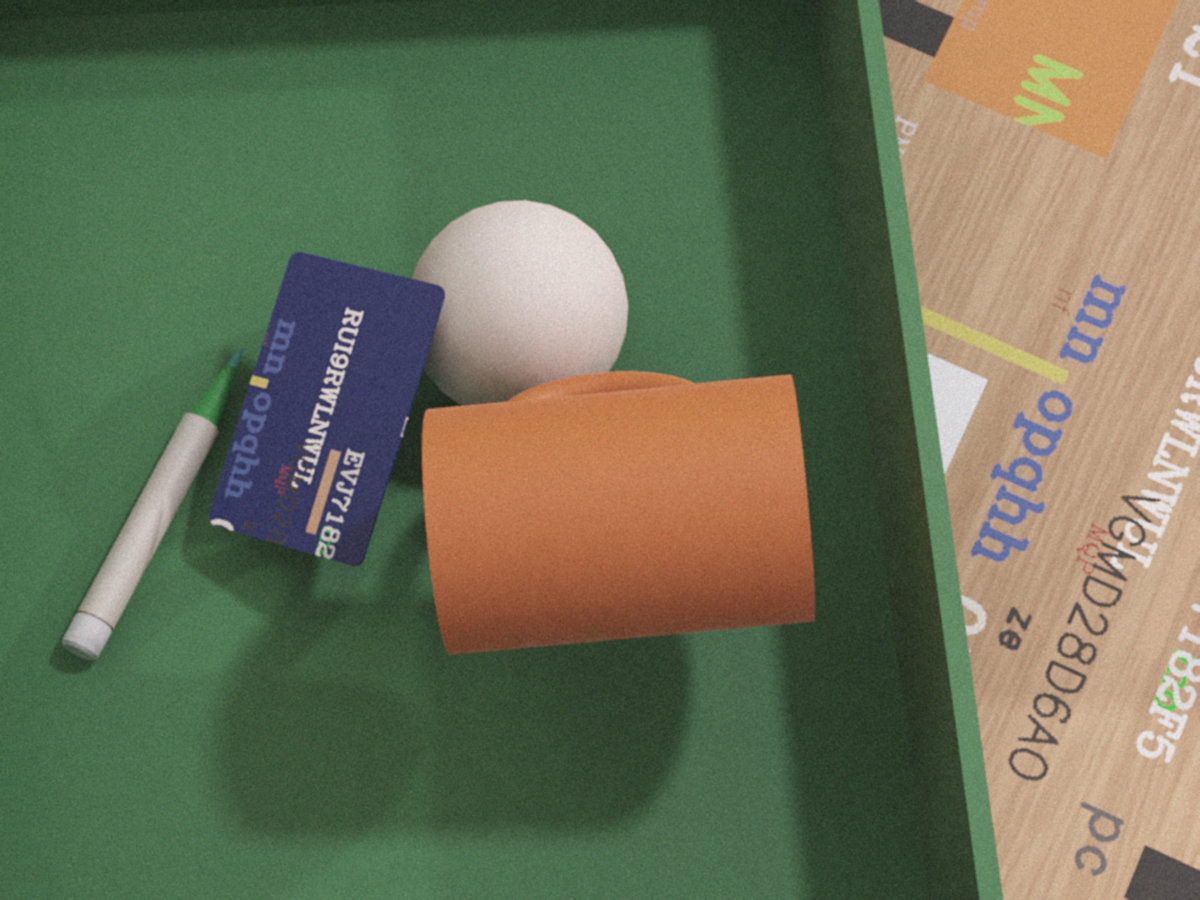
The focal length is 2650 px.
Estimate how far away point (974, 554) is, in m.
0.82
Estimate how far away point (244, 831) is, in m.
0.77
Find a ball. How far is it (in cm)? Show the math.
Pixel: (521, 302)
Edges: (509, 201), (531, 387)
Span in the image = √((531 − 509)² + (387 − 201)²) = 187 px
Physical span ≈ 5.7 cm
Depth = focal length × physical span ÷ span in the image = 2650 × 5.7 ÷ 187 = 80.8 cm
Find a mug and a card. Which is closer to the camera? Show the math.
Mug: pixel (617, 511), depth ≈ 69.1 cm
Card: pixel (327, 407), depth ≈ 78.3 cm
Depths: 69.1 < 78.3
Answer: mug
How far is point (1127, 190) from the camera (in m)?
0.87
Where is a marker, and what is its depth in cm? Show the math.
Pixel: (149, 520)
Edges: (76, 654), (242, 349)
Span in the image = √((242 − 76)² + (654 − 349)²) = 347 px
Physical span ≈ 10.9 cm
Depth = focal length × physical span ÷ span in the image = 2650 × 10.9 ÷ 347 = 83.2 cm
